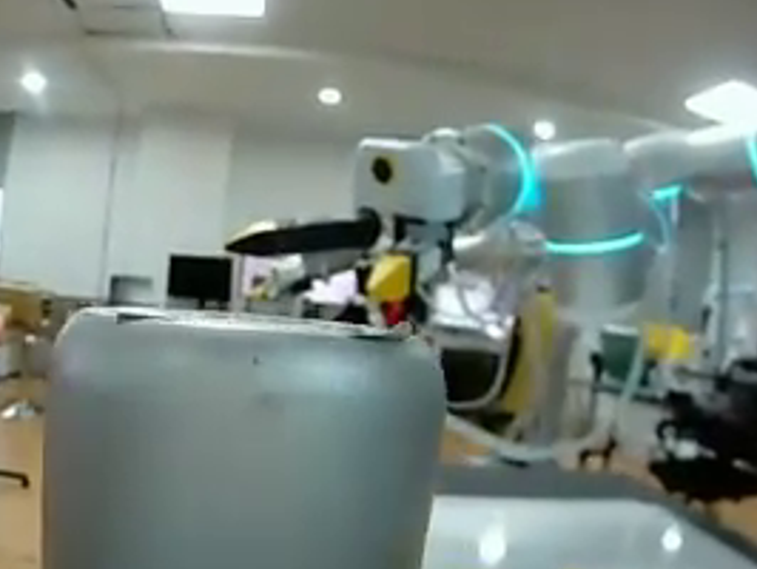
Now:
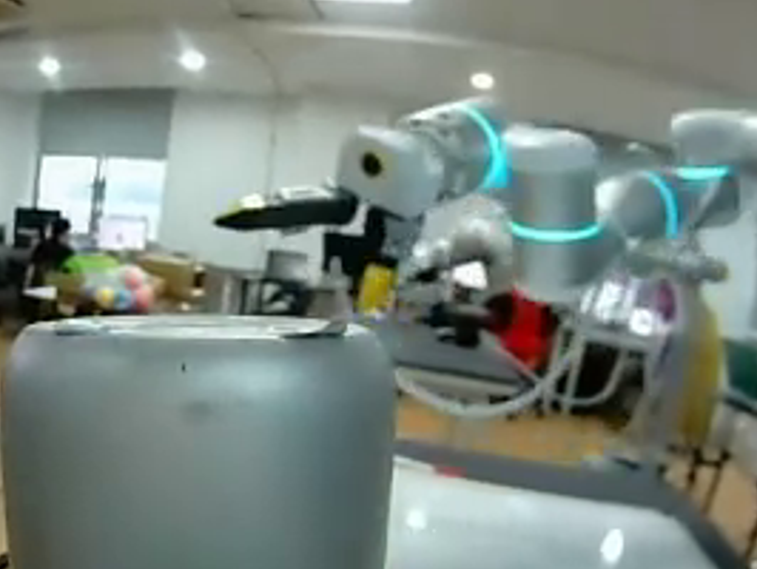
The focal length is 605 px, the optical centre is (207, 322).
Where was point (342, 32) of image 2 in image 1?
[190, 48]
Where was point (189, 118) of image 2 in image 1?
[28, 143]
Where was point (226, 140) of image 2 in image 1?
[65, 166]
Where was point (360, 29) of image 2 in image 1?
[208, 44]
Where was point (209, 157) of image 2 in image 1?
[47, 185]
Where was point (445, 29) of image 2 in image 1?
[295, 43]
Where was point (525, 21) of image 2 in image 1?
[380, 34]
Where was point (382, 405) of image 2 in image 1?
moved
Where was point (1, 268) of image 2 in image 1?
out of view
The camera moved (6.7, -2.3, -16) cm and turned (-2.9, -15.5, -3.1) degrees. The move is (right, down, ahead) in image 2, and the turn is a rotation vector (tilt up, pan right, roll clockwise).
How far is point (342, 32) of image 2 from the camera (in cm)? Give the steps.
In image 1: (190, 48)
Lens distortion: too large to triangulate
Estimated depth: about 365.0 cm
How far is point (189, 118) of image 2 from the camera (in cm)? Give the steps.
In image 1: (28, 143)
Lens distortion: too large to triangulate
Estimated depth: about 507.4 cm
